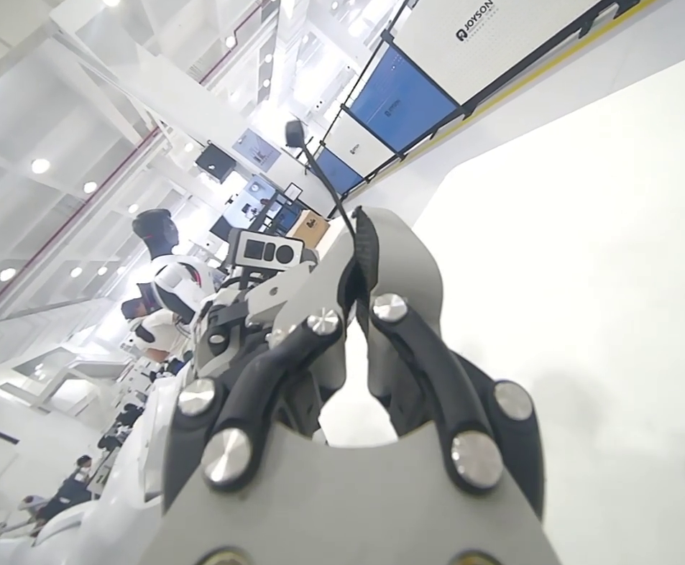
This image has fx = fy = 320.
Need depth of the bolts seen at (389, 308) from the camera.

0.09 meters

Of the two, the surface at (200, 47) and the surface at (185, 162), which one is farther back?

the surface at (185, 162)

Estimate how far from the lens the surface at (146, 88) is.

3.65 meters

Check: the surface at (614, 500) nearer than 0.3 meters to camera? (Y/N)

Y

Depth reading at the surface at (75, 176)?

4.90 meters

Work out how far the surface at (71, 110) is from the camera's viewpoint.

4.17 meters

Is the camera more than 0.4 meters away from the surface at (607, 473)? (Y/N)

N

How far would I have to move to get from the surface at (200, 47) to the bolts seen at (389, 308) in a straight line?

5.92 meters

